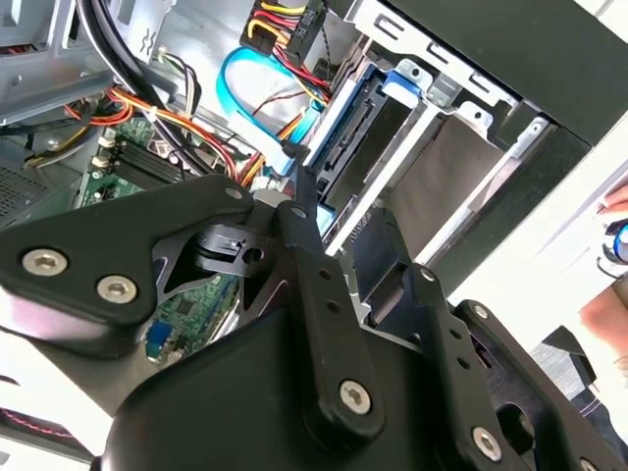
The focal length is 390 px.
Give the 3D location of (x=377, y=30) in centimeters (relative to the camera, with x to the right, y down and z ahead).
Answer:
(2.5, -8.1, 15.3)

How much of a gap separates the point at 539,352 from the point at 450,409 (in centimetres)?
184.6

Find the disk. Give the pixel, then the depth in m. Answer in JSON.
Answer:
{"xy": [343, 137], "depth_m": 0.193}

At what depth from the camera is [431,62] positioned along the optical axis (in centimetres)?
15.8

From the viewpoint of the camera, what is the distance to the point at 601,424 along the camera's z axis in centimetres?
52.6

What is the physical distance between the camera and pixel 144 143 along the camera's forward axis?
338 millimetres

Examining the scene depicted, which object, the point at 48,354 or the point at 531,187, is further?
the point at 531,187

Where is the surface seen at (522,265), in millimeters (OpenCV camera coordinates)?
(221, 34, 407)

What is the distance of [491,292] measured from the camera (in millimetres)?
425

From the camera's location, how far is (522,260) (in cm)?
40.3

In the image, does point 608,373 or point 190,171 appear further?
point 608,373

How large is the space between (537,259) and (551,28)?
0.312 meters

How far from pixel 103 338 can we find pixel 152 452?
0.070 ft

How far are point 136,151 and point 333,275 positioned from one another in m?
0.301

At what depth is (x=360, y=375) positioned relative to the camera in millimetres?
69

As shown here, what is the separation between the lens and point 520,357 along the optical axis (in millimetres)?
106

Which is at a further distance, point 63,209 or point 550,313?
point 550,313

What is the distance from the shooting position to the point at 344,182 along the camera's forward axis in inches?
8.02
